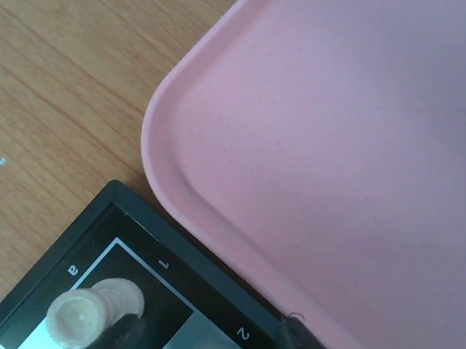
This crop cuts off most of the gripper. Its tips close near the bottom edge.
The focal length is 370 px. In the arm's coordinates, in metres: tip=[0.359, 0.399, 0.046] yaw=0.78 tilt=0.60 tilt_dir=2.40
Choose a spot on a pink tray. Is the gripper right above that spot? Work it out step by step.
Pink tray: at (326, 137)
Going straight down, the gripper lands at: (215, 327)
Offset right in the picture ≈ 0.039 m
Offset up in the picture ≈ 0.063 m
Picture right, in the arm's axes = (cos(yaw), sin(yaw)) = (cos(0.78), sin(0.78)) = (0.711, 0.703)
Picture up, in the arm's axes = (-sin(yaw), cos(yaw)) = (-0.703, 0.711)
Move = offset right × picture right + offset up × picture up = 0.039 × (0.711, 0.703) + 0.063 × (-0.703, 0.711) = (-0.017, 0.072) m
Target = tip + move = (0.359, 0.399) + (-0.017, 0.072) = (0.342, 0.471) m
Length of the move = √((-0.017)² + 0.072²) = 0.074 m
Lined up (within 0.02 m)? 0.074 ≥ 0.02, so no
